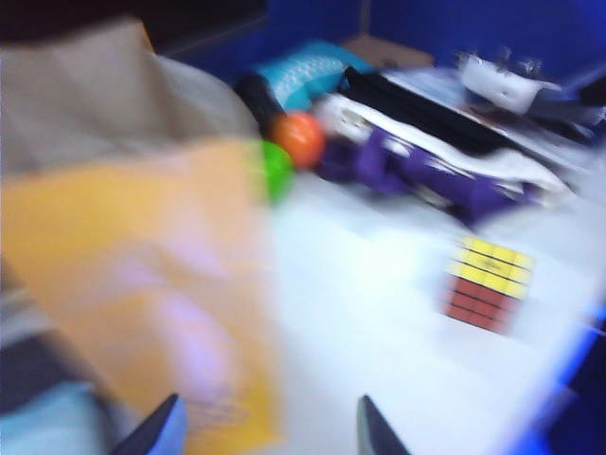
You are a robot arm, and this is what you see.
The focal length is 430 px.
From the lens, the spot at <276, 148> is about 53.1 centimetres away.
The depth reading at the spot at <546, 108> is 54.6 centimetres.
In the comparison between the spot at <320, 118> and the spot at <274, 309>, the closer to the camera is the spot at <274, 309>.
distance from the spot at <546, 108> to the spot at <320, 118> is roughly 28.7 centimetres
